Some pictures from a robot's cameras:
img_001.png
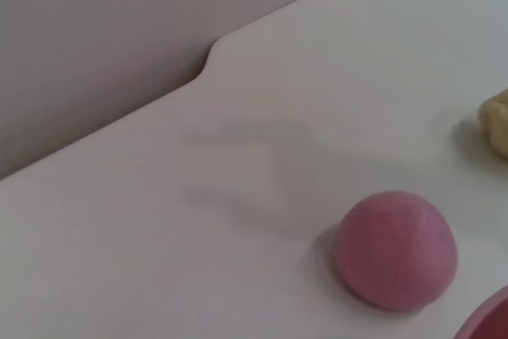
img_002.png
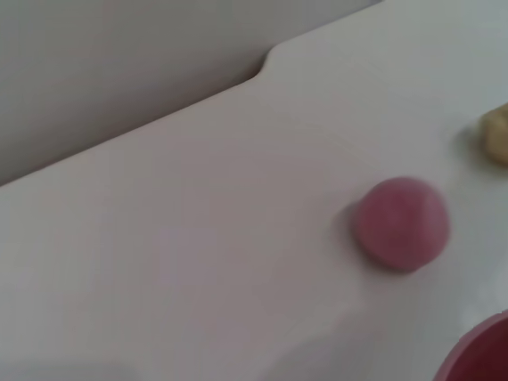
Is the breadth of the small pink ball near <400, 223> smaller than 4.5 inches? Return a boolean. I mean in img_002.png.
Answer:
True
